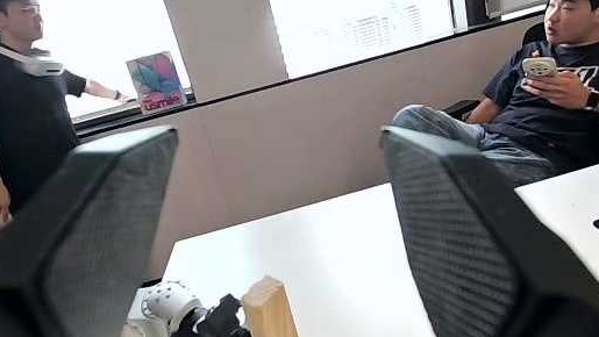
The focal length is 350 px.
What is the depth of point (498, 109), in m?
1.493
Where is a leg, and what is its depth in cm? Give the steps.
Location: (423, 119)
Edges: (397, 112), (483, 135)
Span in pixels = √((483 - 397)² + (135 - 112)²) = 89 px
True span ≈ 36.1 cm
Depth = focal length · true span / span in pixels = 350 · 36.1 / 89 = 142.0 cm
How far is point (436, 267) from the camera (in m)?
0.074
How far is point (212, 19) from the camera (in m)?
1.777
